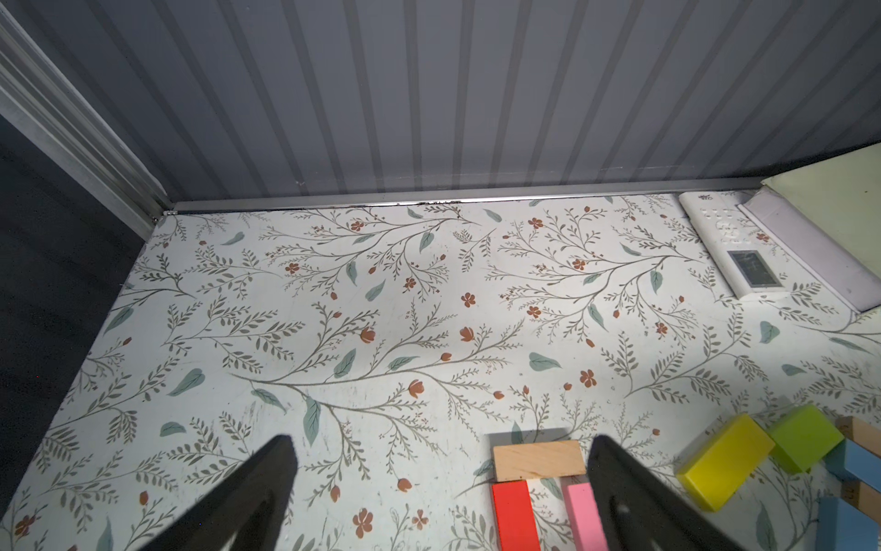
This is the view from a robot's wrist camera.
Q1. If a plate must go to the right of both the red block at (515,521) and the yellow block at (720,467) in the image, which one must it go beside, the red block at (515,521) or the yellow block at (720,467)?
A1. The yellow block.

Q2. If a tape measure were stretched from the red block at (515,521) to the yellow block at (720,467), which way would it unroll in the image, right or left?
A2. Right.

